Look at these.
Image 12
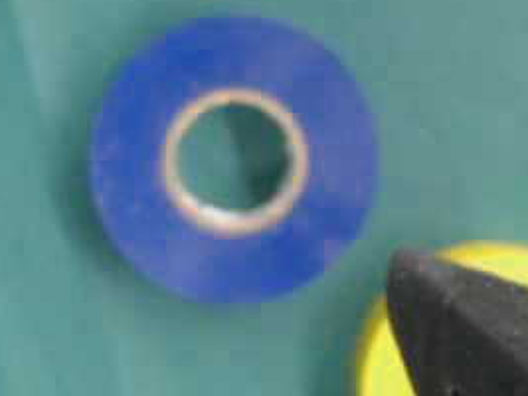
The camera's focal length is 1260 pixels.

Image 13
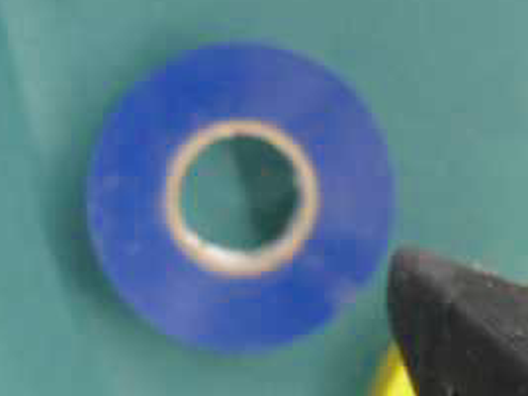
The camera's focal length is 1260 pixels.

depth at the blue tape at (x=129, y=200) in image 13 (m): 0.308
